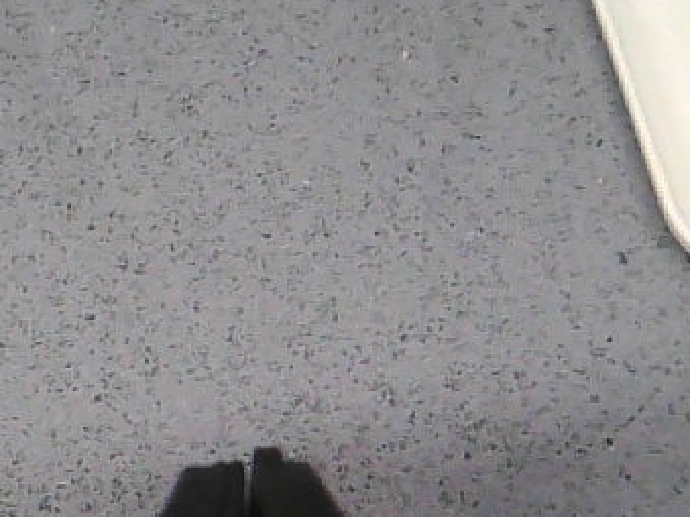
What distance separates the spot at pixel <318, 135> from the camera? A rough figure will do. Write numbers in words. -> three hundred sixty-four millimetres
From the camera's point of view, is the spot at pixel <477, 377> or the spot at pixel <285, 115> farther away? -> the spot at pixel <285, 115>
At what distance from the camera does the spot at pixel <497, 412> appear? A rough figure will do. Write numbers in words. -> three hundred thirteen millimetres
